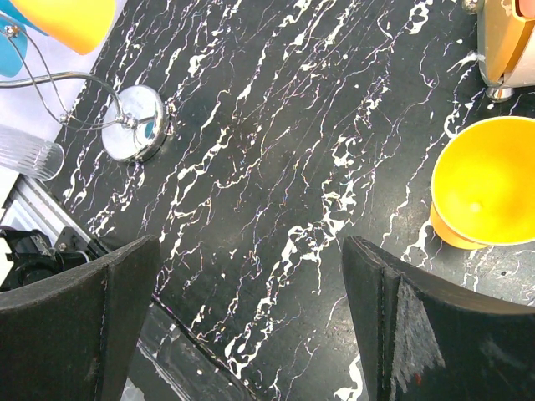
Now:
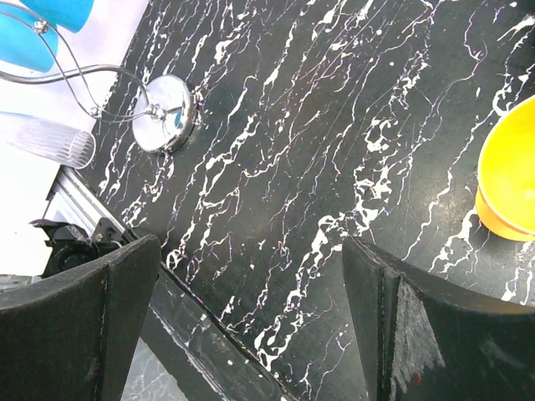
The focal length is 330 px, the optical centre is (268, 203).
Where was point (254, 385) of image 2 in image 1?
[224, 394]
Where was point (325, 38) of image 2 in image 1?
[296, 58]
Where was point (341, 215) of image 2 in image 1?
[310, 225]
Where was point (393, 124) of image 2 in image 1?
[358, 141]
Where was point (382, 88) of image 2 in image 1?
[348, 108]
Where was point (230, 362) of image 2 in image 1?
[199, 372]
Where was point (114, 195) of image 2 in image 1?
[80, 204]
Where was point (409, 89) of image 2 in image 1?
[372, 110]
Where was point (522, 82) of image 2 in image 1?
[468, 109]
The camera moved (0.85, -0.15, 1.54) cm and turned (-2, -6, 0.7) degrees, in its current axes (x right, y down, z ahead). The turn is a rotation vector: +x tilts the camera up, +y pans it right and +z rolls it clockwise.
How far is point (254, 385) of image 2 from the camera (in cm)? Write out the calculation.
In image 1: (224, 394)
Lens distortion: small
With the camera's turn undone = (224, 394) rotated by (2, 6, -0.7) degrees = (262, 378)
Shift in x = 262 - 254 = 8 px, too small to triangulate
Depth ≈ 43.4 cm
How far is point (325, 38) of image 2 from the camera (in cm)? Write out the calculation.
In image 1: (296, 58)
Lens distortion: small
With the camera's turn undone = (296, 58) rotated by (2, 6, -0.7) degrees = (330, 41)
Shift in x = 330 - 325 = 5 px, too small to triangulate
Depth ≈ 44.6 cm
